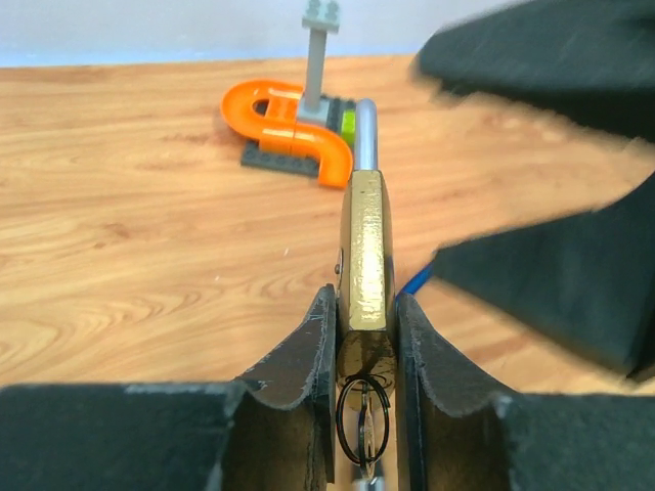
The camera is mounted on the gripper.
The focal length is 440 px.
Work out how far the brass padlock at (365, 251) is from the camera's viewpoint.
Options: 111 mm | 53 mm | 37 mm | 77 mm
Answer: 111 mm
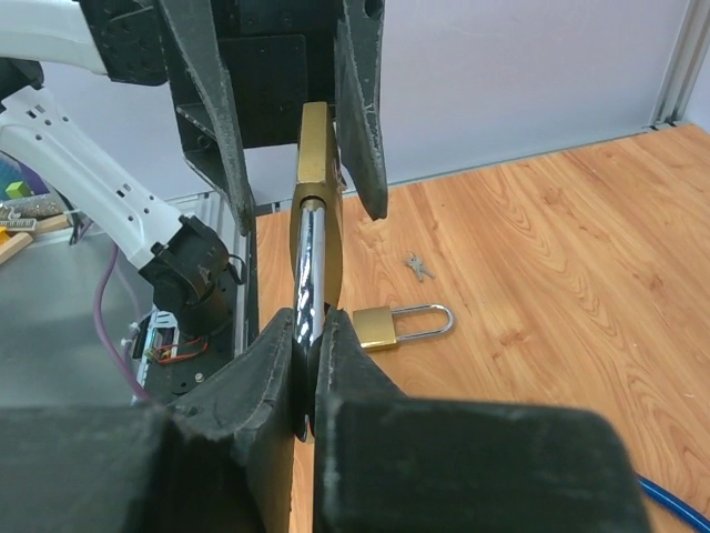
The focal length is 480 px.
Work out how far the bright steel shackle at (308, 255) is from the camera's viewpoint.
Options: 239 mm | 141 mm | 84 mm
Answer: 141 mm
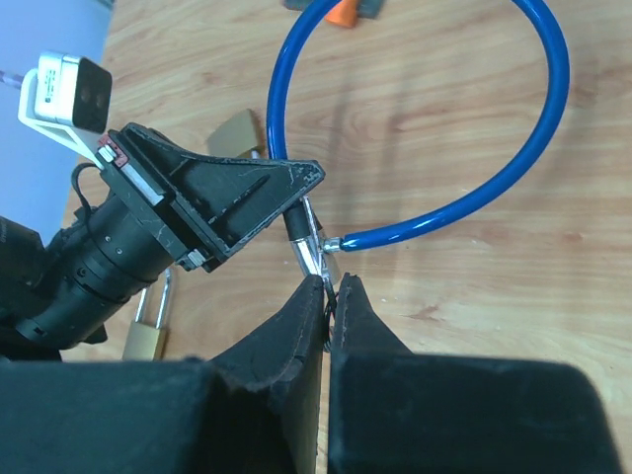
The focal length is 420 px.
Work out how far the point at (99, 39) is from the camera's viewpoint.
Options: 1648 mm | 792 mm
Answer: 792 mm
